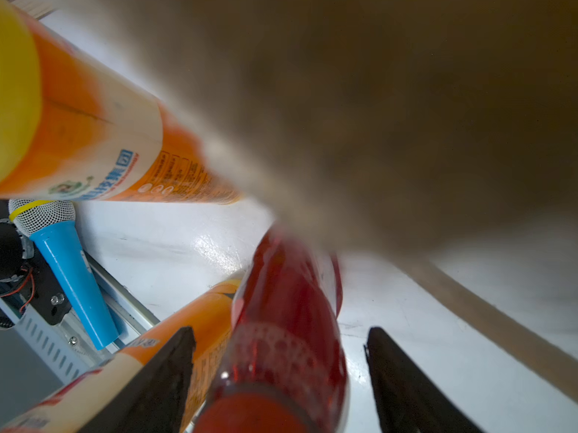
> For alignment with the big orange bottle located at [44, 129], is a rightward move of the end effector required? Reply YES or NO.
NO.
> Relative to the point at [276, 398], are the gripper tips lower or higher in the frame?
Higher.
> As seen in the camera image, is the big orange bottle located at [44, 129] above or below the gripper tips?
Above.
